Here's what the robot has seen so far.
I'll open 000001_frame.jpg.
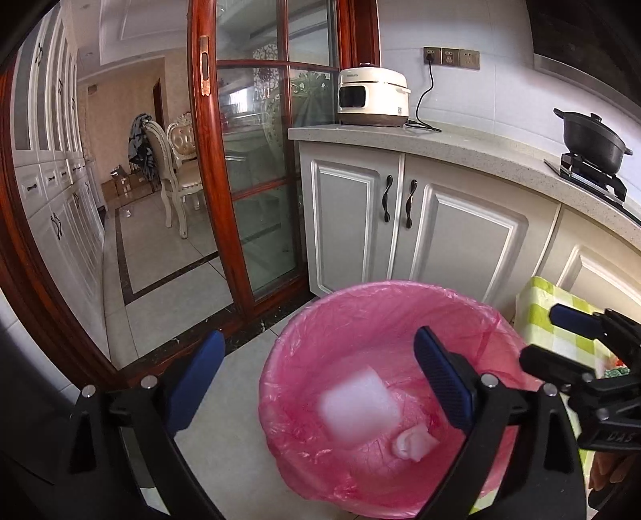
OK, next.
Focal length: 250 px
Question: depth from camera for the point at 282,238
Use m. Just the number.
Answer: 1.127

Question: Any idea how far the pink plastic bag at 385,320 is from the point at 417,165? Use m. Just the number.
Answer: 0.395

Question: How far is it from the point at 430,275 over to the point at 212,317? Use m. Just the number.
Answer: 1.012

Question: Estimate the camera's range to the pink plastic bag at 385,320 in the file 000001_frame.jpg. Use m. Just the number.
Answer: 0.286

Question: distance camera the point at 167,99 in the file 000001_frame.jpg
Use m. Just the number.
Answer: 2.854

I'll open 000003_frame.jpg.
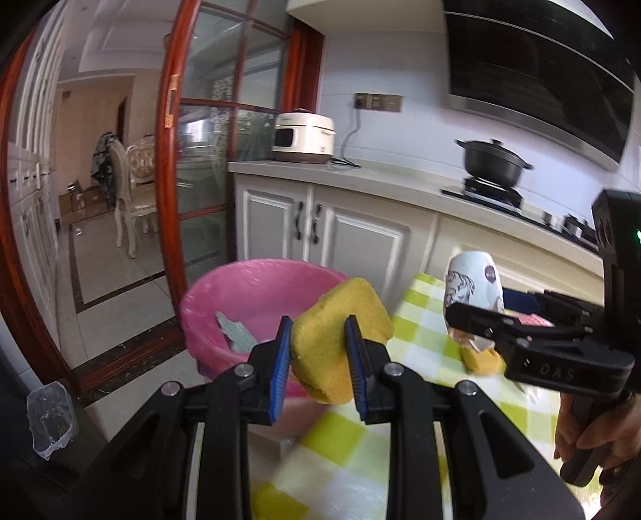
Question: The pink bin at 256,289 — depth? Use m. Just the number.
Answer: 0.423

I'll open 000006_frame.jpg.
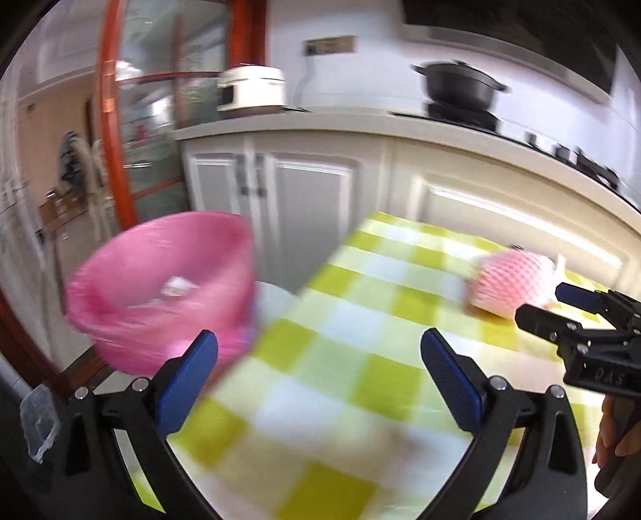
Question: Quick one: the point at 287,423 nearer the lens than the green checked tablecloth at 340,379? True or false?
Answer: true

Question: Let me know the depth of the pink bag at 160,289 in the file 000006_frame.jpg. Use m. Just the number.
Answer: 0.338

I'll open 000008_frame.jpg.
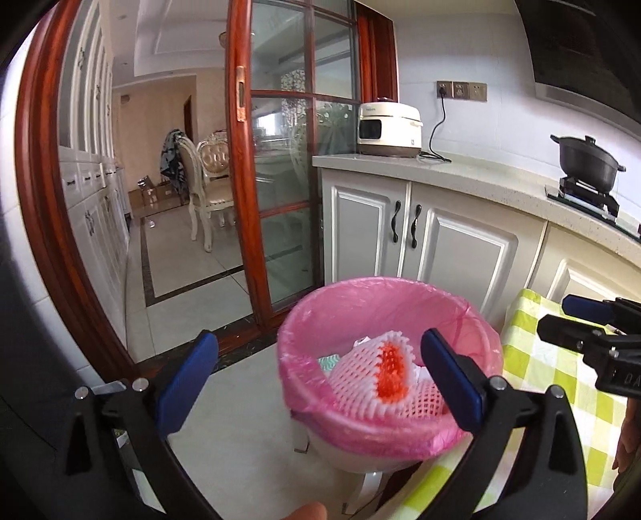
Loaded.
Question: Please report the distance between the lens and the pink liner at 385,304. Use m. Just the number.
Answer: 0.358

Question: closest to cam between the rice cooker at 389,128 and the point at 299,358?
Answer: point at 299,358

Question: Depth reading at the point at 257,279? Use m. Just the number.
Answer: 1.041

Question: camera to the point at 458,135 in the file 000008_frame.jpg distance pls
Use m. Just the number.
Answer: 0.897

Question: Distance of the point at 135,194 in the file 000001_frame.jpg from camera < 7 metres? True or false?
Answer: true

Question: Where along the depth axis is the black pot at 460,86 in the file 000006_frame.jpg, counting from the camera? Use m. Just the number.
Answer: 0.432

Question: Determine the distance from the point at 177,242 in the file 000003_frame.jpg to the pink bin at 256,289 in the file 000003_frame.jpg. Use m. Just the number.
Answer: 0.694

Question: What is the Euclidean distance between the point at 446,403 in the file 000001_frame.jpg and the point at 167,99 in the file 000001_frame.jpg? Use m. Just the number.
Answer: 4.715

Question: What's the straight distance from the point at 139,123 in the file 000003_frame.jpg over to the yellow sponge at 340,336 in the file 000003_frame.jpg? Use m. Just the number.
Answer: 4.849

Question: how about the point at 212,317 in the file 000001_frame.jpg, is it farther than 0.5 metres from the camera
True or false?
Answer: true

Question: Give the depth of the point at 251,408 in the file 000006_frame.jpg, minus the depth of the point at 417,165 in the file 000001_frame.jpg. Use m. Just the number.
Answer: -0.332

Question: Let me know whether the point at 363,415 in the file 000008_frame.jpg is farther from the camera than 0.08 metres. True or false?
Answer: true

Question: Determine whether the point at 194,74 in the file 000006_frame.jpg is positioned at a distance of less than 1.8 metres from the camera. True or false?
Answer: true

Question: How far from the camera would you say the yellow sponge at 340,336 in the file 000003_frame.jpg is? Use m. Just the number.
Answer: 0.116

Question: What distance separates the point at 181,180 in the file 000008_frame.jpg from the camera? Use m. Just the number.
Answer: 1.784

